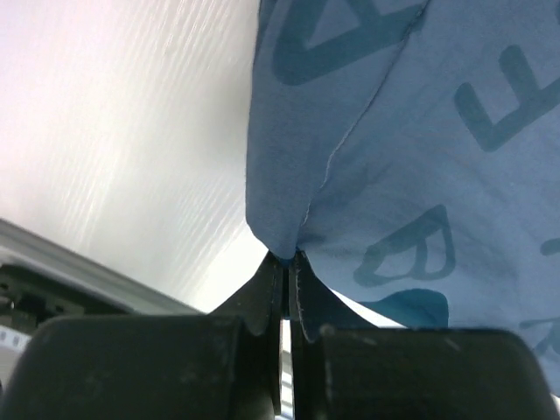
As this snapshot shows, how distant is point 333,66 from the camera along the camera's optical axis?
14.5cm

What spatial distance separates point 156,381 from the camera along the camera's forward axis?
0.100 feet

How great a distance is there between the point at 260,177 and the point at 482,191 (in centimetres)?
11.7

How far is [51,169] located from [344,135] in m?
0.168

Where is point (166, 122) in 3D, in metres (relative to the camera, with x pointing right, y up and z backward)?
(-0.060, 0.045, -0.174)

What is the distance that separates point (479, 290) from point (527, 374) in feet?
0.699

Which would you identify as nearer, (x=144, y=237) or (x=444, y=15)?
(x=444, y=15)

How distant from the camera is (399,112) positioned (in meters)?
0.157

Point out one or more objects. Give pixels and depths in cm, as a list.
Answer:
- cloth (376, 131): 16.2 cm

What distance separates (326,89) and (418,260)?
0.371 feet

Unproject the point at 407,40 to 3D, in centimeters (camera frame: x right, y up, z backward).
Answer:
(5.1, 7.0, -14.0)

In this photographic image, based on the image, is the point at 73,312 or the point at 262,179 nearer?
the point at 262,179

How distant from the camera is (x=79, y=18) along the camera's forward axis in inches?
5.89

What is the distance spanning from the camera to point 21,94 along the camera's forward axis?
17.2cm

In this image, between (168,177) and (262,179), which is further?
(168,177)

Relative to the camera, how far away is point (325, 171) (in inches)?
6.60

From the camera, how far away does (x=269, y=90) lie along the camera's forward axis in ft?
0.501

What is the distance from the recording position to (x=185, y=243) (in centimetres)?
22.1
